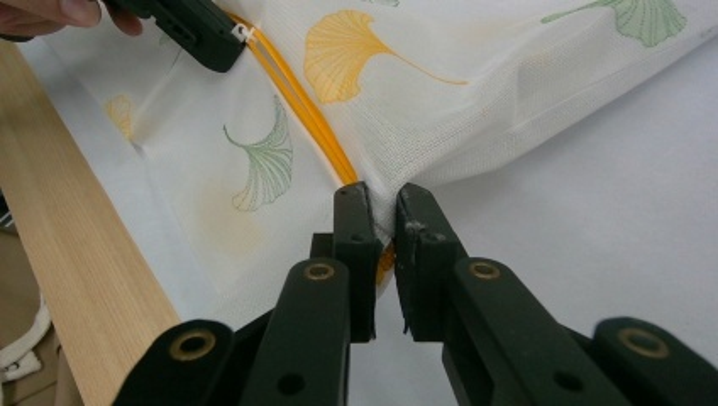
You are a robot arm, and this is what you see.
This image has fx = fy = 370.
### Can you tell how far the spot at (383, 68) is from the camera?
13.6 centimeters

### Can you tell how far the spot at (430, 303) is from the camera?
7.8 centimeters

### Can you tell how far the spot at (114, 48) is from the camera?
25.1 centimeters

